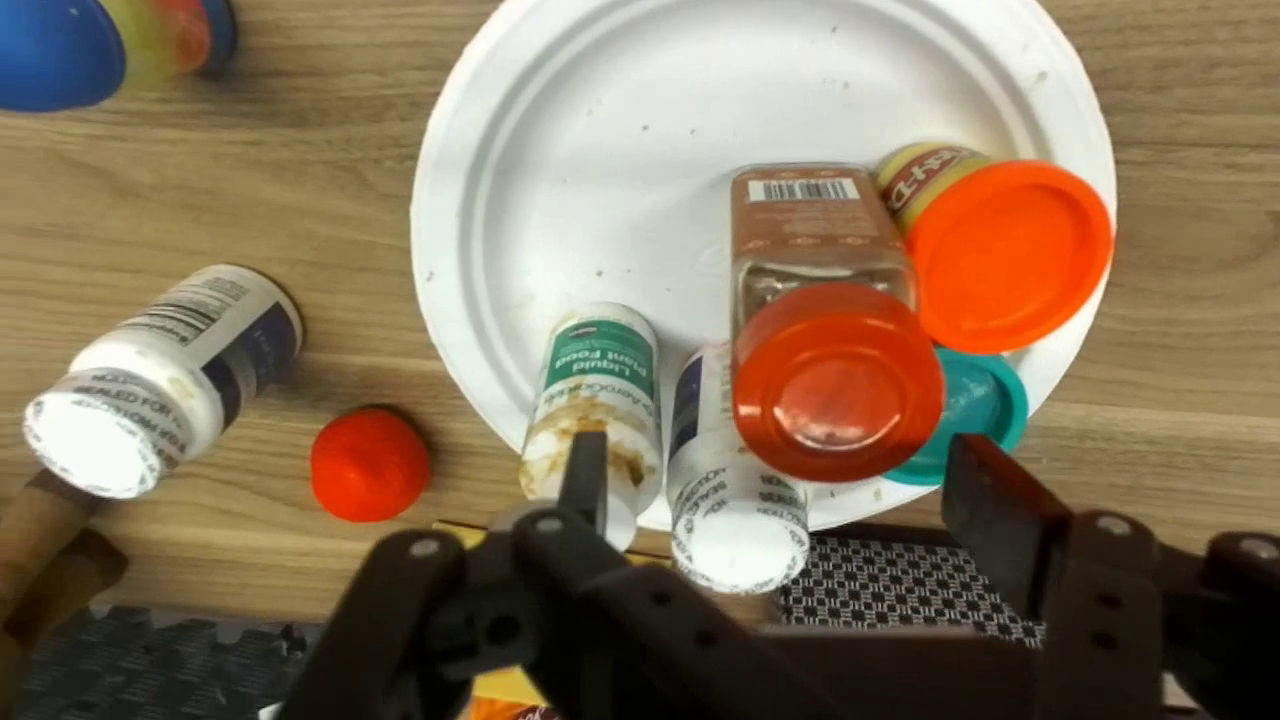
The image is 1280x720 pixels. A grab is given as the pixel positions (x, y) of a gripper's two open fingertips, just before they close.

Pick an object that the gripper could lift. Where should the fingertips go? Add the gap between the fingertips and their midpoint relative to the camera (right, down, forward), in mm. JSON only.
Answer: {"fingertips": [[382, 369], [418, 512]], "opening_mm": 73, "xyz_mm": [-97, 33, 295]}

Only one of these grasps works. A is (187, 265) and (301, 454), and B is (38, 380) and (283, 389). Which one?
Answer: B

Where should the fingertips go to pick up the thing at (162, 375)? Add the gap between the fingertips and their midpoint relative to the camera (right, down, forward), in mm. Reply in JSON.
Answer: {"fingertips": [[67, 312], [246, 455]], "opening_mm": 68, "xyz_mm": [-157, 8, 239]}

